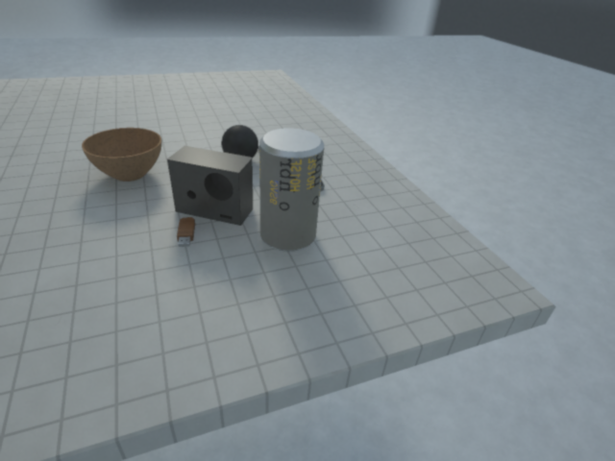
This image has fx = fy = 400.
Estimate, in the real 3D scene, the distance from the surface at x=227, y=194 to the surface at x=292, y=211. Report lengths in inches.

4.3

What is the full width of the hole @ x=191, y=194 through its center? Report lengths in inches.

0.5

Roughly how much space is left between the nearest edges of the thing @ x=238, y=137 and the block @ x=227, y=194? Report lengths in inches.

3.7

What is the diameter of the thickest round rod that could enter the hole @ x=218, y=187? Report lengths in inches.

1.4

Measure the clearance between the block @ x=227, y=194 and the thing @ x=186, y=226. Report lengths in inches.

0.5

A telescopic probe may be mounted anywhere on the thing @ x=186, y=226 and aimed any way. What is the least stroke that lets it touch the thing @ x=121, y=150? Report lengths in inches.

4.2

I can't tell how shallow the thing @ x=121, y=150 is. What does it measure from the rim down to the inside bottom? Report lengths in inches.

1.9

